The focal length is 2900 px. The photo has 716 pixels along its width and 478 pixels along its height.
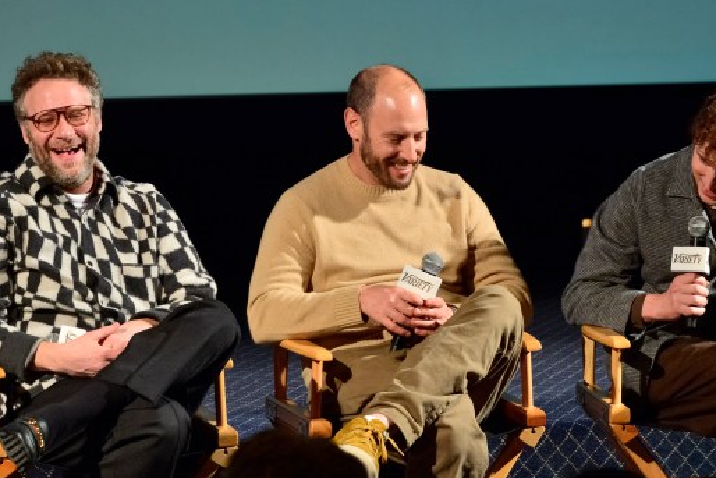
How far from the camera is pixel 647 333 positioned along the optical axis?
7234mm

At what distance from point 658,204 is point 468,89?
12.5 ft

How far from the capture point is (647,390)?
282 inches

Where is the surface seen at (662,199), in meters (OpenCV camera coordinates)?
(0.76, -0.10, 7.21)

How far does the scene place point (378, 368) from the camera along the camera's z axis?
693 centimetres

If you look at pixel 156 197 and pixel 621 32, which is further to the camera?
pixel 621 32

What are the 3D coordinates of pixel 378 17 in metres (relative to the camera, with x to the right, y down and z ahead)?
(0.07, -0.81, 10.56)

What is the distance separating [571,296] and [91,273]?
4.02 feet

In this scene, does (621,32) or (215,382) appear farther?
(621,32)

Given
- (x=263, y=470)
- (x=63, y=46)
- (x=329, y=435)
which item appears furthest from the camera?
(x=63, y=46)

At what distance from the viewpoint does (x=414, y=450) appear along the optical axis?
6.46 meters

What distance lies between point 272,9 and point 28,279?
12.2 ft

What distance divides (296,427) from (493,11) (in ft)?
13.6

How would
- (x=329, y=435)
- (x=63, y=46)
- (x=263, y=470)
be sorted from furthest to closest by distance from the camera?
(x=63, y=46)
(x=329, y=435)
(x=263, y=470)

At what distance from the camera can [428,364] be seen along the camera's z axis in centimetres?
648

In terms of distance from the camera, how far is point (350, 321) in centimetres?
688

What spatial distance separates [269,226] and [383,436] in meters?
1.18

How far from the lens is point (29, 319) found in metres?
6.83

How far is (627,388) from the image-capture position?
23.9ft

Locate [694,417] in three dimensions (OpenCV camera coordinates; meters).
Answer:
(0.82, 0.44, 7.09)

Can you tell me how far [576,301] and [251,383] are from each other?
1.83 meters

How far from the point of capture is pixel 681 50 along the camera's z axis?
1100cm
